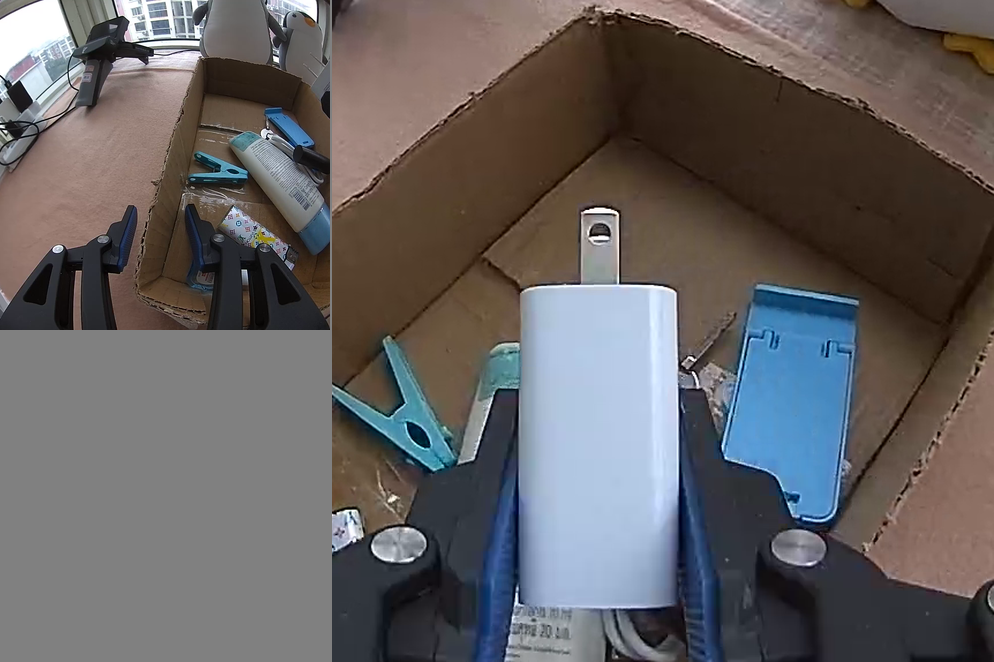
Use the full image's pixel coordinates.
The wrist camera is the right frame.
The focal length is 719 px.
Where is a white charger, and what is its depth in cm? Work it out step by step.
Location: (596, 442)
Edge pixels: (519, 415), (678, 415)
Apparent span = 678 - 519 = 159 px
Real span ≈ 2.3 cm
Depth = focal length * real span / apparent span = 719 * 2.3 / 159 = 10.4 cm
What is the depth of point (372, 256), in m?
0.222
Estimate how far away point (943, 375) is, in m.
0.180
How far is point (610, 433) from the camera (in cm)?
9.7
